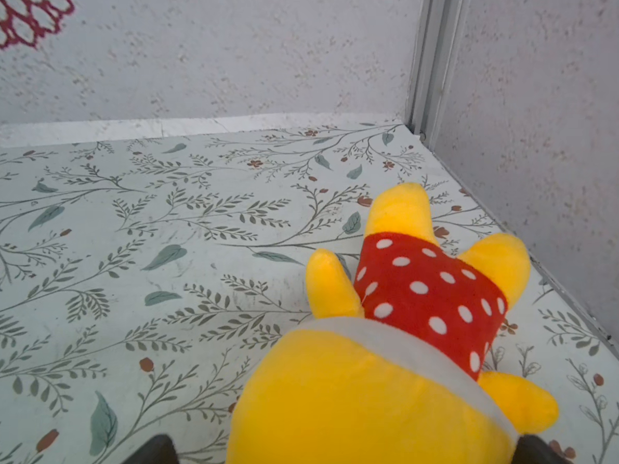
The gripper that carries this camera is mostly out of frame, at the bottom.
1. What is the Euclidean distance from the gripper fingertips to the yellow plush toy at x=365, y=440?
Roughly 0.6 centimetres.
